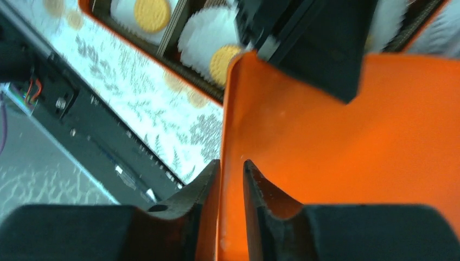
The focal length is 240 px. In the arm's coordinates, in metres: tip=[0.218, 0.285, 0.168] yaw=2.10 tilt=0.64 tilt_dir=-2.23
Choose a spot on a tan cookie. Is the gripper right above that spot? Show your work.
Tan cookie: at (222, 57)
Going straight down, the gripper lands at: (240, 148)
Gap right in the picture ≈ -0.053 m
Gap up in the picture ≈ 0.067 m
Picture right, in the arm's axes = (cos(yaw), sin(yaw)) = (cos(2.10), sin(2.10)) = (-0.505, 0.863)
Picture up, in the arm's axes = (-sin(yaw), cos(yaw)) = (-0.863, -0.505)
Move = gap right × picture right + gap up × picture up = -0.053 × (-0.505, 0.863) + 0.067 × (-0.863, -0.505) = (-0.031, -0.080) m
Goal = tip + move = (0.218, 0.285) + (-0.031, -0.080) = (0.187, 0.205) m
Distance to move = √((-0.031)² + (-0.080)²) = 0.086 m
Lined up (within 0.02 m)? 0.086 ≥ 0.02, so no
